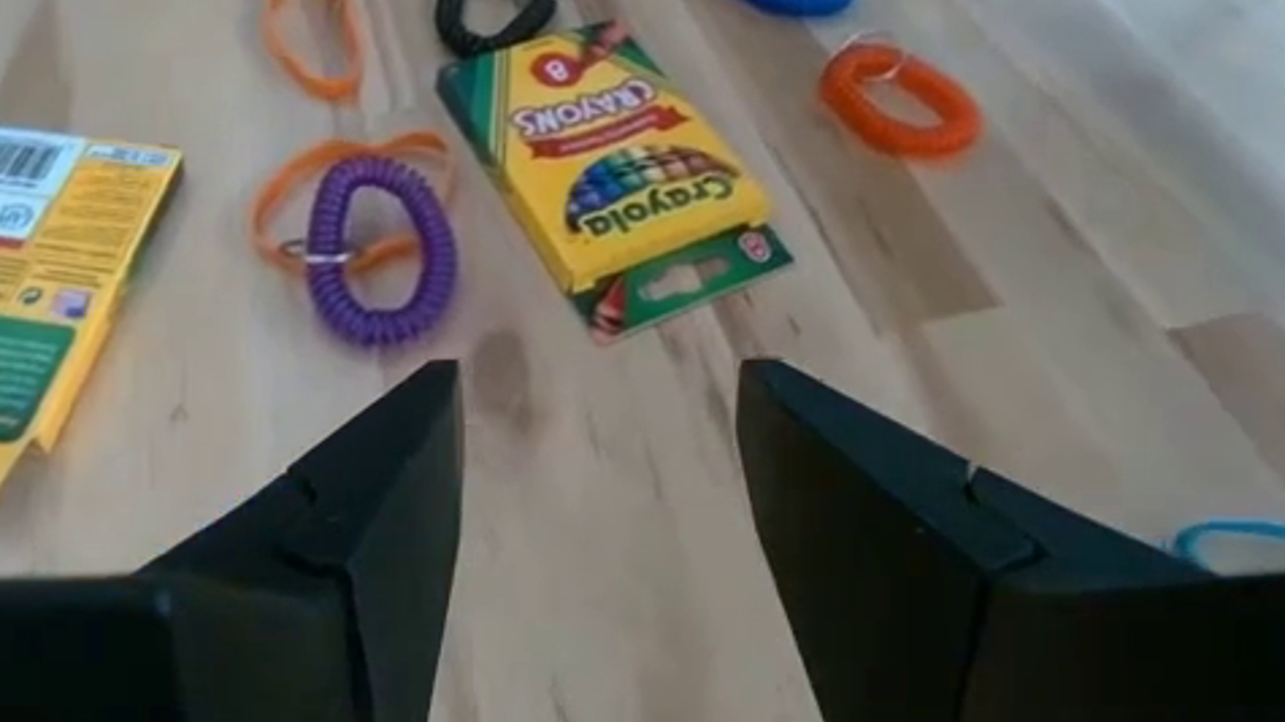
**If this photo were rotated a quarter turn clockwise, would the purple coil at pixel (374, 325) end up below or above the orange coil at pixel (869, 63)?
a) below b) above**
b)

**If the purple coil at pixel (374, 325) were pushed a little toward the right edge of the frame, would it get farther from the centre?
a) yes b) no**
b)

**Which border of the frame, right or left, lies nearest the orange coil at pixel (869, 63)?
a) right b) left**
a)

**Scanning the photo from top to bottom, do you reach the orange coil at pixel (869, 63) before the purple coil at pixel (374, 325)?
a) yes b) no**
a)

